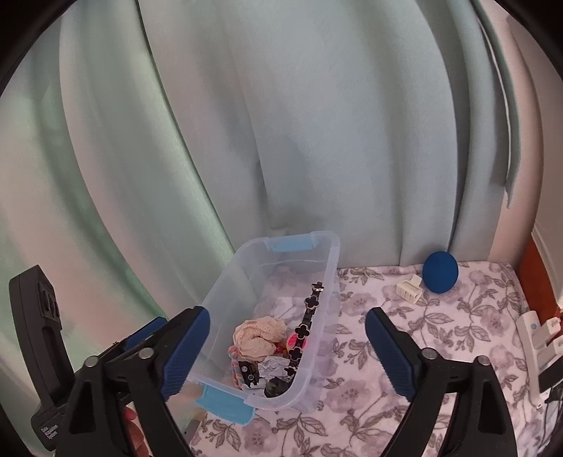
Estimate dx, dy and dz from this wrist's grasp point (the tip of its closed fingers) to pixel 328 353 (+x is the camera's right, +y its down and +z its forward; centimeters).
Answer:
(7.4, 15.5, 20.3)

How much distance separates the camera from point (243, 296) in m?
0.43

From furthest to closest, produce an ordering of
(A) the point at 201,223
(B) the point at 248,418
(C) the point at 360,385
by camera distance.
1. (A) the point at 201,223
2. (C) the point at 360,385
3. (B) the point at 248,418

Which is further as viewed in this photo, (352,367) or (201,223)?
(201,223)

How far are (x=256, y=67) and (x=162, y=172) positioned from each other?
24.3cm

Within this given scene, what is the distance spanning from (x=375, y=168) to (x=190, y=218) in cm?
35.1

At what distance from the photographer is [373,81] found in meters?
0.23

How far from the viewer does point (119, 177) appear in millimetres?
261

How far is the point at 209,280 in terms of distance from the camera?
18.03 inches

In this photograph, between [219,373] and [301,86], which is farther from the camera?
[219,373]

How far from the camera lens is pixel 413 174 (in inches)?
11.07

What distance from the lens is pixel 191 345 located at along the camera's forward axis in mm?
81

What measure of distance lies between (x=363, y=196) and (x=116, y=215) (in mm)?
403

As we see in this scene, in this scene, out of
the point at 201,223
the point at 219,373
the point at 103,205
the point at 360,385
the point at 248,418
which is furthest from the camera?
the point at 201,223

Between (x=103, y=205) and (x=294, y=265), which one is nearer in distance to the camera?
(x=103, y=205)

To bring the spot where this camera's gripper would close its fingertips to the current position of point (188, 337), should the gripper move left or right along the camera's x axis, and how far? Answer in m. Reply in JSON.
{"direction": "left", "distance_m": 0.042}

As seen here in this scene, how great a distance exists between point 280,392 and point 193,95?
45.9 cm

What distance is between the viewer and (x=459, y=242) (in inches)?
13.16

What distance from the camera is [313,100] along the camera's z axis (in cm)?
26.3

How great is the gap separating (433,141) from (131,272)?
19.84 inches

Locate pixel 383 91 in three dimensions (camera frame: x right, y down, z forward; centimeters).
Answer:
(14.1, -21.6, 23.5)

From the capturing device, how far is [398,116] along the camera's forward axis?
0.24m

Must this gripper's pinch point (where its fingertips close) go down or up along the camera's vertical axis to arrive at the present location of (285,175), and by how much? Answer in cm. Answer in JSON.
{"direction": "up", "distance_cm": 15.0}

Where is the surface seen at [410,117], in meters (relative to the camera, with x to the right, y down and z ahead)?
(0.172, -0.169, 0.228)

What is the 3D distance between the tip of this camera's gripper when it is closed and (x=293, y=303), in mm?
375

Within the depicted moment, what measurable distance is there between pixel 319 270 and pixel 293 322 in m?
0.12

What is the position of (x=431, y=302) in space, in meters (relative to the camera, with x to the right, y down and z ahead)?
(0.288, 0.121, 0.347)
